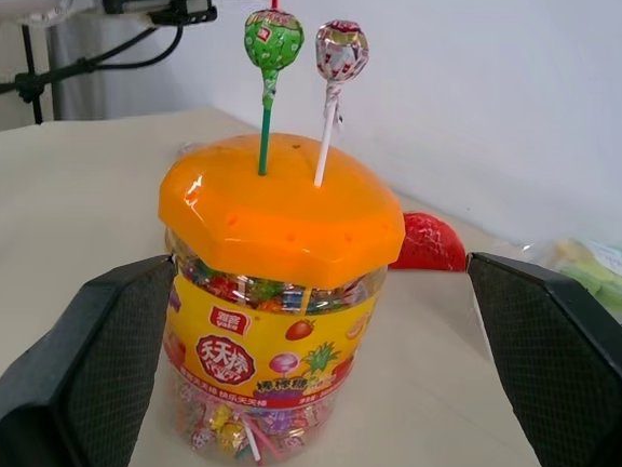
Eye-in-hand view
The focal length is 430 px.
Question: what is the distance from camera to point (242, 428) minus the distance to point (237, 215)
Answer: 0.08 m

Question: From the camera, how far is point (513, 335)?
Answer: 0.08 m

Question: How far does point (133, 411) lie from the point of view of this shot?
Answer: 0.07 m

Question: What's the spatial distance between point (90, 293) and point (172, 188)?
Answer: 0.15 m

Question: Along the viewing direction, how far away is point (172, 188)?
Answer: 0.21 m

